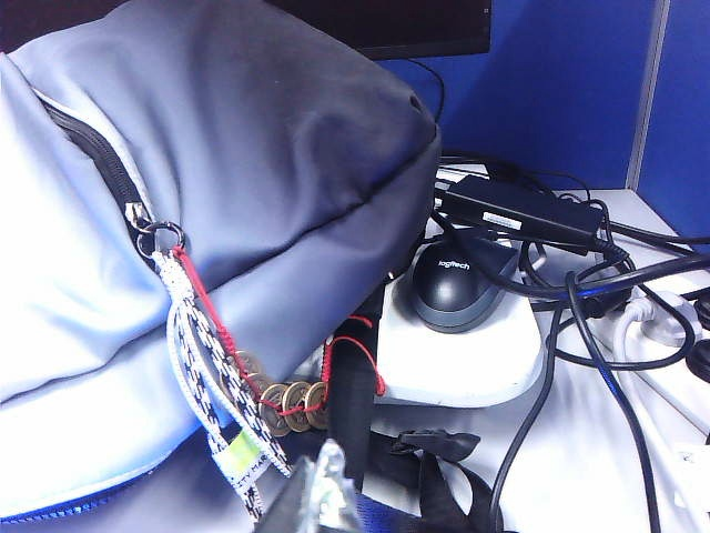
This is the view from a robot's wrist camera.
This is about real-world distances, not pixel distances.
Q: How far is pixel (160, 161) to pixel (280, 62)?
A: 10.6 cm.
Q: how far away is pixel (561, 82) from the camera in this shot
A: 64.0 cm.
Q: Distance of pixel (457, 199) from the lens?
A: 45.6 cm.
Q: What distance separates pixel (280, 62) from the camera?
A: 33.1 cm.
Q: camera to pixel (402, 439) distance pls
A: 26.7 cm.
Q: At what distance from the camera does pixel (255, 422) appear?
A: 23.9 cm.
